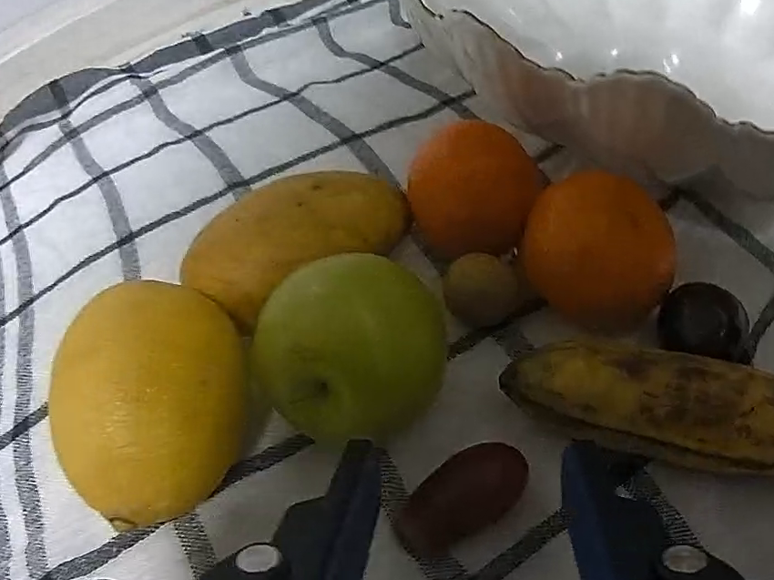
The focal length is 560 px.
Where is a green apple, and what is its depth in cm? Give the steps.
Position in the image: (351, 331)
Edge pixels: (251, 352), (445, 341)
Apparent size = √((445 − 251)² + (352 − 341)²) = 194 px
Real size ≈ 4.7 cm
Distance = focal length × real size ÷ apparent size = 560 × 4.7 ÷ 194 = 13.6 cm
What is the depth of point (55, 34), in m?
0.291
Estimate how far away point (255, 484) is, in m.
0.140
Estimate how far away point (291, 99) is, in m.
0.266
